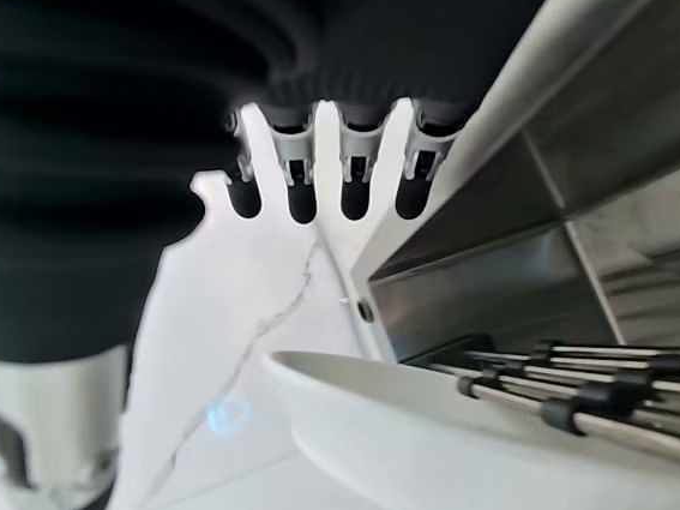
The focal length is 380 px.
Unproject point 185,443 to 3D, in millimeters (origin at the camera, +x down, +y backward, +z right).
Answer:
(234, -447, -192)

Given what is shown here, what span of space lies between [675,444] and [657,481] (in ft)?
0.123

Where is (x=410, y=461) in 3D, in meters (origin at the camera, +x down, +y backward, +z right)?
(0.048, -0.088, 0.016)

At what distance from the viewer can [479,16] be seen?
0.073m

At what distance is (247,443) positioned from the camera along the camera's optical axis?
466 mm

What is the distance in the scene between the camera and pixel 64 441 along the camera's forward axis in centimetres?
7.0

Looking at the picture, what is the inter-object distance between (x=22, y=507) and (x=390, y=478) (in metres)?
0.082

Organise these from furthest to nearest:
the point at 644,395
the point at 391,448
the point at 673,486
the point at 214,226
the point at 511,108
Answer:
1. the point at 214,226
2. the point at 511,108
3. the point at 644,395
4. the point at 391,448
5. the point at 673,486

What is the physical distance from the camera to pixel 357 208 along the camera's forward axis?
0.581 ft

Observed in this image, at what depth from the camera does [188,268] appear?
0.511 meters

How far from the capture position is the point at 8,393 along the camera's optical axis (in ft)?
0.206

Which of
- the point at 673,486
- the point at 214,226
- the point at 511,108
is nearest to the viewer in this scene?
the point at 673,486

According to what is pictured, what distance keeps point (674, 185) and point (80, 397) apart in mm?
368

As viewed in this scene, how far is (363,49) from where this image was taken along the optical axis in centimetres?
7.5

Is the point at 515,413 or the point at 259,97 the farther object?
the point at 515,413

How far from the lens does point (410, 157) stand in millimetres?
140

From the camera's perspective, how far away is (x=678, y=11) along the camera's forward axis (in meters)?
0.129

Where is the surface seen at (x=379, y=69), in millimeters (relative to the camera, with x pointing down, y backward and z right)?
(-38, -81, 8)

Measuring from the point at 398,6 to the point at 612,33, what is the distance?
0.324 feet

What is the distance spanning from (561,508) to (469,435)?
1.9 cm

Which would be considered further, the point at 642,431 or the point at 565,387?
the point at 565,387

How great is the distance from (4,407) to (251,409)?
0.453 metres

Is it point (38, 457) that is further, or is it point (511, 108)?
point (511, 108)
